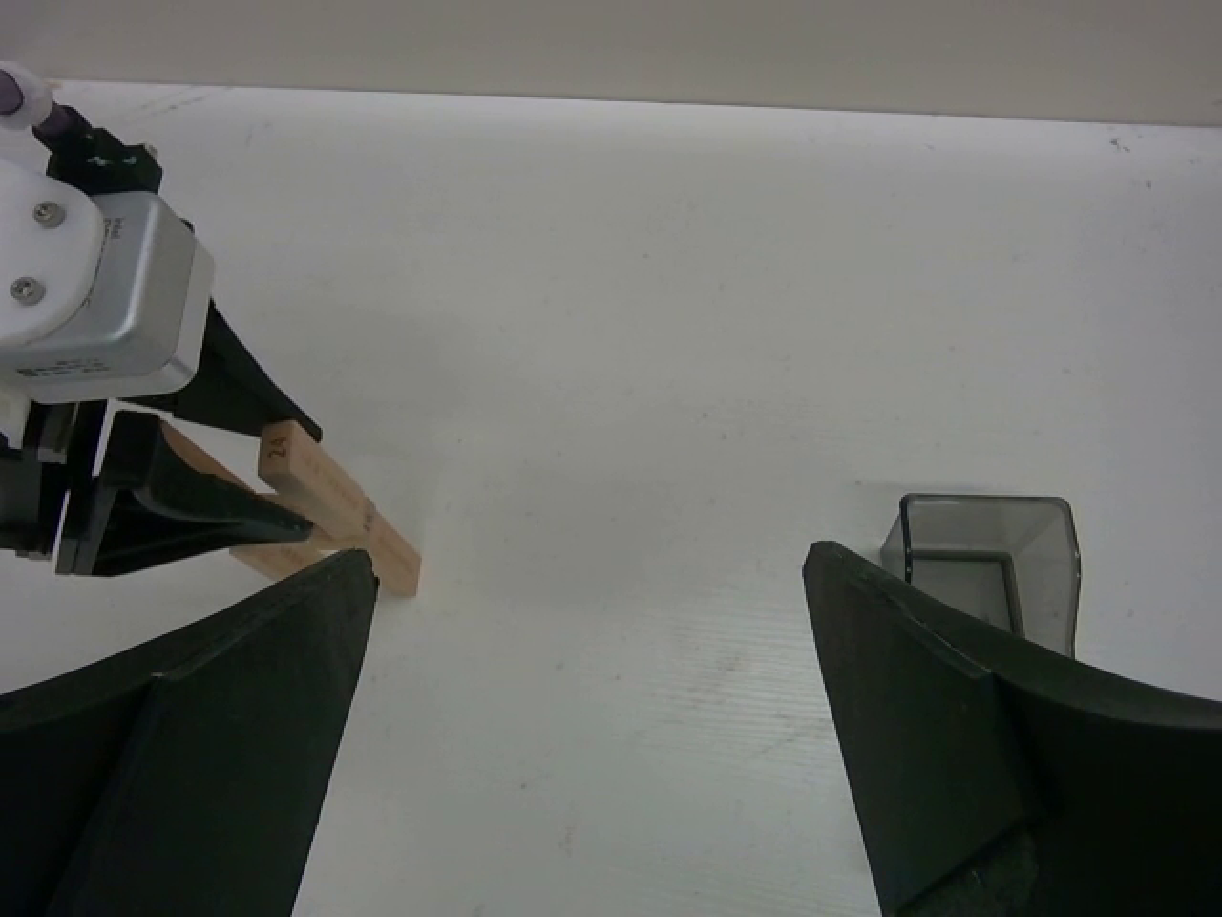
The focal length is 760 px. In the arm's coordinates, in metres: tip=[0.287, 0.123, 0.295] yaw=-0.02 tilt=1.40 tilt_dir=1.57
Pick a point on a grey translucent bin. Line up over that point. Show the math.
Grey translucent bin: pixel (984, 554)
Spot straight below the gripper: (662, 767)
Error right in the image ≈ 0.182 m
Error up in the image ≈ 0.105 m
Image right, in the arm's axes = (cos(yaw), sin(yaw)) = (cos(-0.02), sin(-0.02)) = (1.000, -0.020)
Image up, in the arm's axes = (-sin(yaw), cos(yaw)) = (0.020, 1.000)
Move = error right × image right + error up × image up = 0.182 × (1.000, -0.020) + 0.105 × (0.020, 1.000) = (0.184, 0.101) m
Target = tip + move = (0.287, 0.123) + (0.184, 0.101) = (0.471, 0.224) m
Distance to move = √(0.184² + 0.101²) = 0.210 m
Lined up to begin with (within 0.02 m)? 0.210 ≥ 0.02, so no
